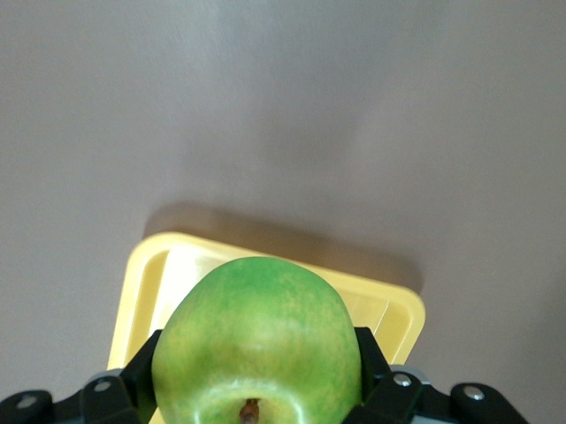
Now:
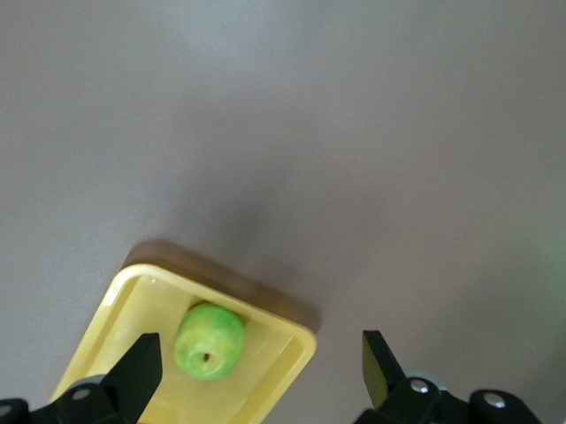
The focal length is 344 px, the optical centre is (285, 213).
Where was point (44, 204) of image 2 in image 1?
[21, 178]
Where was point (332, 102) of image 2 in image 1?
out of view
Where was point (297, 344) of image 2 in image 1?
[399, 311]
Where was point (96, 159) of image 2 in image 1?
[69, 97]
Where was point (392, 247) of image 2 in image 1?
[506, 146]
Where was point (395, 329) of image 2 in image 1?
[529, 269]
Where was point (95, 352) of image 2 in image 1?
hidden
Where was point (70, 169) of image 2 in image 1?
[39, 120]
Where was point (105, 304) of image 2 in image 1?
[126, 298]
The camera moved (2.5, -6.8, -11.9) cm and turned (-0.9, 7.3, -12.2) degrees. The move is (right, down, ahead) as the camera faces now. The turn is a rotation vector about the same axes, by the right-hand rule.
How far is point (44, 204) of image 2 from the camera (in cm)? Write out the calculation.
In image 1: (21, 178)
Lens distortion: small
With the camera's turn undone = (21, 178) rotated by (0.9, -7.3, 12.2) degrees = (-41, 102)
Parallax in y = 102 - 204 = -102 px
Pixels from centre = 102 - 213 = -111 px
Depth = (focal length * move down - pixels from centre * move ahead) / parallax = (344 * (-6.8) - (-111) * (-11.9)) / (-102) = (-2339.2 - 1320.9) / (-102) = -3660.1 / (-102) = 35.9 cm
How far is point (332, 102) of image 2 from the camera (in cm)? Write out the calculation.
In image 1: out of view, so can't triangulate
Depth ~ 35.3 cm
